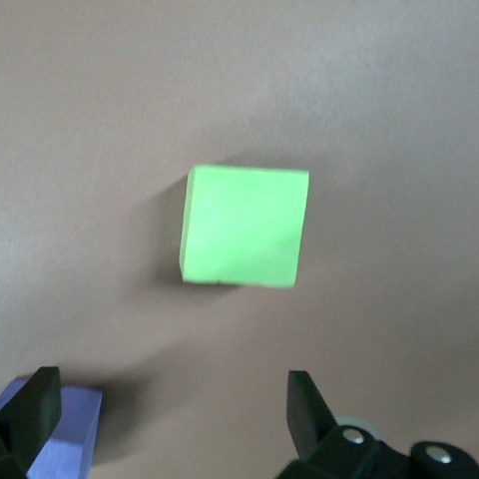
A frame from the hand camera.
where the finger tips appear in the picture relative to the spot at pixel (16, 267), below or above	below
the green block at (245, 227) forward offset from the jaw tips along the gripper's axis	40 mm
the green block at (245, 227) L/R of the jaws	right
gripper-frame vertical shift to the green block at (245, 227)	up by 68 mm
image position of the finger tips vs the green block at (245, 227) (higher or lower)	lower
